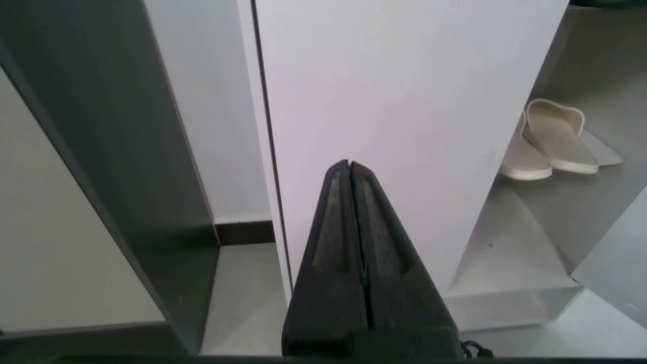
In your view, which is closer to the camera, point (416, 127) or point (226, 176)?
point (416, 127)

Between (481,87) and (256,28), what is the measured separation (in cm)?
19.7

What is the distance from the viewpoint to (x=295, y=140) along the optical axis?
308 millimetres

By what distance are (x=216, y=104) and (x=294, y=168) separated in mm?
283

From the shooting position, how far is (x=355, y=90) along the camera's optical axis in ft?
0.925

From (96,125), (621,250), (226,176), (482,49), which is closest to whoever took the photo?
(482,49)

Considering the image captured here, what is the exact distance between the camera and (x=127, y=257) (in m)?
0.391

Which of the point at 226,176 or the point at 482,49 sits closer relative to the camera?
the point at 482,49

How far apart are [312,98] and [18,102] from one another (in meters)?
0.239

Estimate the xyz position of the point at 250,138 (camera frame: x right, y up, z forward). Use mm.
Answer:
(-132, 86, 585)

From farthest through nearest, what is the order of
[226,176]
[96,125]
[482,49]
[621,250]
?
[226,176]
[621,250]
[96,125]
[482,49]

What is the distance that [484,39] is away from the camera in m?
0.265

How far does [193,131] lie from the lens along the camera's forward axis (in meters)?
0.567

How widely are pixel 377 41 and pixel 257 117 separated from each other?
0.386 feet

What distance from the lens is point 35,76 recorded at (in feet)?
0.855

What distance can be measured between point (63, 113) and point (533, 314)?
0.725 metres

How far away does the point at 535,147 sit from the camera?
447 millimetres

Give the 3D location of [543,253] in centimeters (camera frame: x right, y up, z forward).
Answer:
(37.2, -11.3, 55.7)

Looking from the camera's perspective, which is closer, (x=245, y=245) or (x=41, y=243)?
(x=41, y=243)

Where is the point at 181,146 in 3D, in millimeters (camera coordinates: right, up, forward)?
(-237, 67, 546)

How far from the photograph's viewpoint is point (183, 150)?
555 millimetres

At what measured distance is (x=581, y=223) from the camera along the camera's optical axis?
506 mm

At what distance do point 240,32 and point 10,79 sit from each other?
29.1 cm
